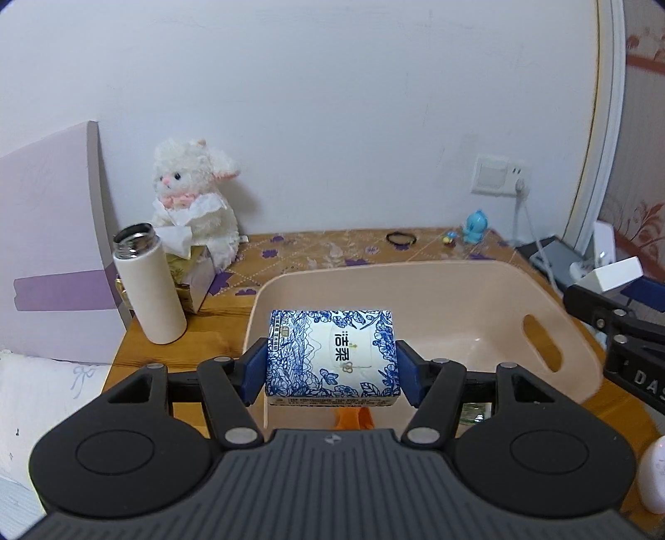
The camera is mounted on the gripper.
**Question:** Which of these two is further from the camera: the white plush lamb seen at (195, 199), the white thermos seen at (150, 282)?
**Answer:** The white plush lamb

**Question:** The pale pink plastic basin seen at (498, 291) and the blue figurine seen at (476, 225): how much farther off is the second one? No need to be exact. Write numbers in words.
**Answer:** Twenty-five centimetres

**Question:** Compute the depth of the spot at (517, 181) in camera coordinates. No need to be exact. Write numbers in words.
**Answer:** Sixty-two centimetres

**Question:** Please estimate how far the blue figurine seen at (476, 225) lies from the tissue box seen at (195, 273). No need to be exact. Write numbers in words.
**Answer:** Fifty-three centimetres

